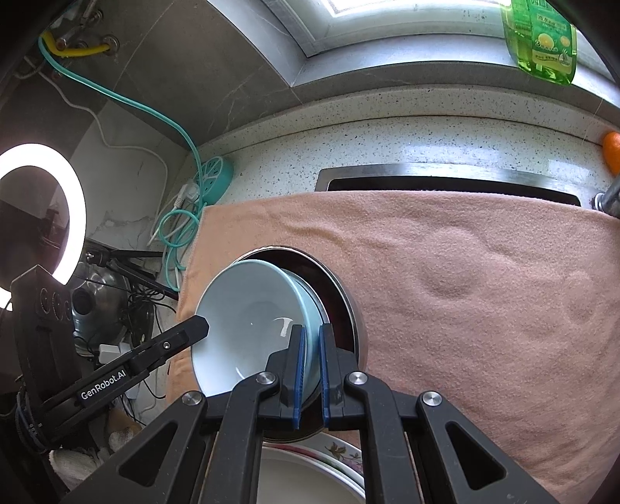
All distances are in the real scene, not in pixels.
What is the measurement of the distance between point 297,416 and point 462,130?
1.135ft

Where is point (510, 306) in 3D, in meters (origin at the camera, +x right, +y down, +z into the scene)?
(0.156, 0.029, 0.139)

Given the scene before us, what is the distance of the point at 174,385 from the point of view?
306 mm

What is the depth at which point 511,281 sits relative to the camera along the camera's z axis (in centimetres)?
14.3

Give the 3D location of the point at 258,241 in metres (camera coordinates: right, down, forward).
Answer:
(-0.066, -0.035, 0.290)

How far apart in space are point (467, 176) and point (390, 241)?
0.428 feet

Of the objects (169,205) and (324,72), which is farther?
(169,205)

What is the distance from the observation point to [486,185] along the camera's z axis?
200mm

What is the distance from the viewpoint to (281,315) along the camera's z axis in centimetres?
16.2

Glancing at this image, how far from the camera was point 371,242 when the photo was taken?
0.216 metres

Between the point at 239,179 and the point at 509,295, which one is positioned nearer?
the point at 509,295

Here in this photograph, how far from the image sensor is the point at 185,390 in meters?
0.293

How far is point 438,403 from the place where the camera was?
2.42 inches

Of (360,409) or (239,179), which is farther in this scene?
(239,179)

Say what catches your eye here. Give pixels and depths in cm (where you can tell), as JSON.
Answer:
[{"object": "shiny metal bowl", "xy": [351, 322], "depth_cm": 13.3}, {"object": "ring light", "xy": [43, 209]}, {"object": "flowered plate", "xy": [337, 454], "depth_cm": 15.3}]

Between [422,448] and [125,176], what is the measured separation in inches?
24.06

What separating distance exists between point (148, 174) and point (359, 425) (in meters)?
0.601

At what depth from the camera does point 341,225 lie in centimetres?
23.9
